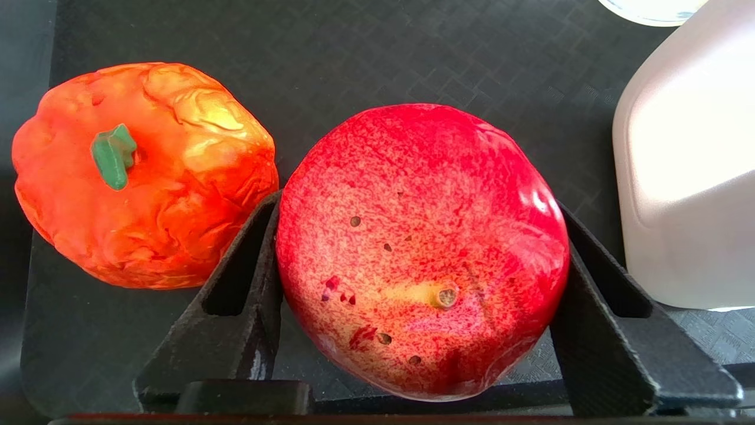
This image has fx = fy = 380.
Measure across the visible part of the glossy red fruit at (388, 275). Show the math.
Real span ≈ 6.1 cm
Edges: (311, 337), (531, 163)
Apparent span = √((531 - 311)² + (337 - 163)²) = 280 px
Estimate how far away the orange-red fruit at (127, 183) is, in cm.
11.2
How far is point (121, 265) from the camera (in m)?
0.106
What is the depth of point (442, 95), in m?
0.167
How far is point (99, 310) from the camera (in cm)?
15.5
